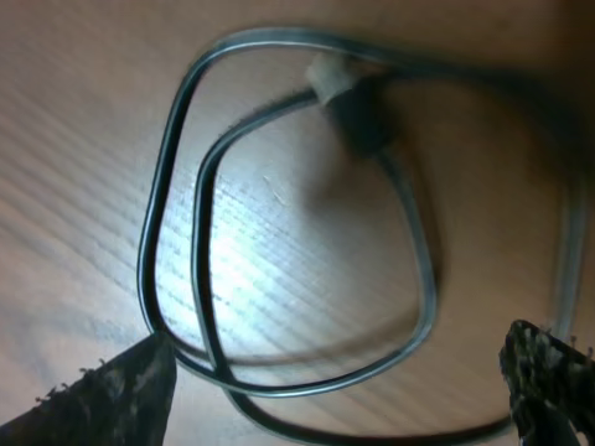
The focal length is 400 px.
(1) I'd like the distance from the camera to pixel x=31, y=60.
A) 0.145 m
B) 0.037 m
C) 0.073 m
D) 0.288 m
Solution: A)
(2) the depth at pixel x=585, y=169?
A) 0.127 m
B) 0.059 m
Solution: A)
(3) How much distance separates the camera from pixel x=493, y=97?
A) 0.061 m
B) 0.126 m
Solution: B)
(4) For this image, determine the depth of pixel x=521, y=36.
A) 0.120 m
B) 0.191 m
Solution: A)
(5) What's the range from the camera to pixel x=123, y=29?
A) 0.137 m
B) 0.081 m
Solution: A)
(6) Under 0.07 m from the camera, pixel x=527, y=148?
A) Yes
B) No
Solution: B)
(7) So how far away from us is pixel x=353, y=289 in this picture?
A) 0.073 m
B) 0.152 m
C) 0.664 m
D) 0.318 m
Solution: B)
